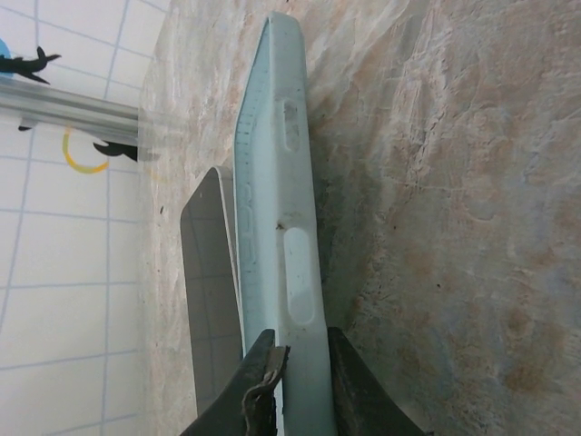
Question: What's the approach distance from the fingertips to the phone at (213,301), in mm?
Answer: 74 millimetres.

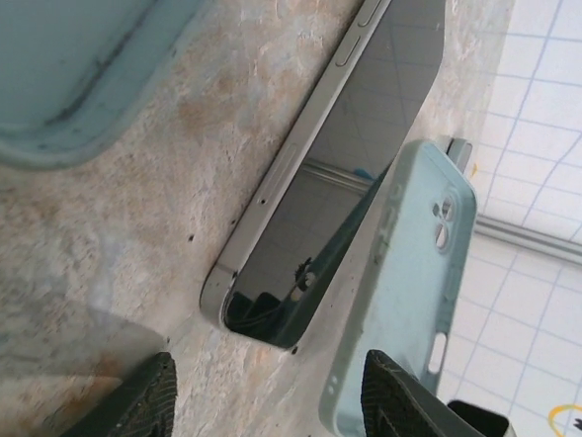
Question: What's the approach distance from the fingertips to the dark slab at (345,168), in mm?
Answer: 67 millimetres.

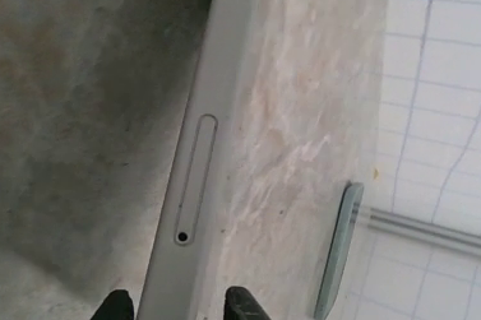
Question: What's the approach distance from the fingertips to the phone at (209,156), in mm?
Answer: 6 millimetres.

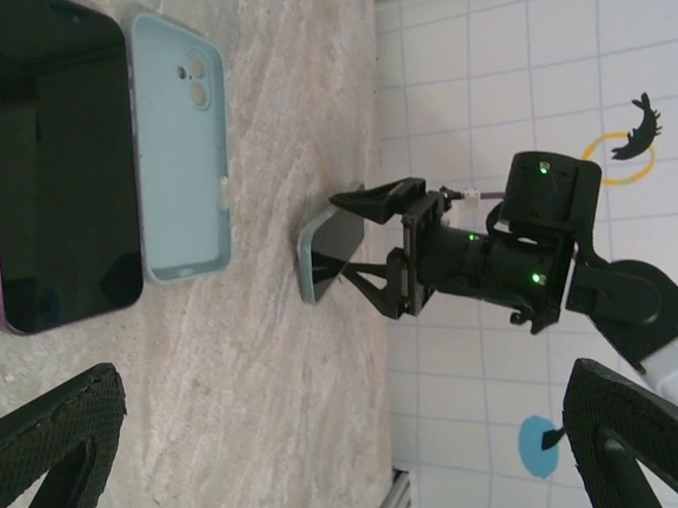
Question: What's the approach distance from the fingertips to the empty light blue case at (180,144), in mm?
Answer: 205 millimetres.

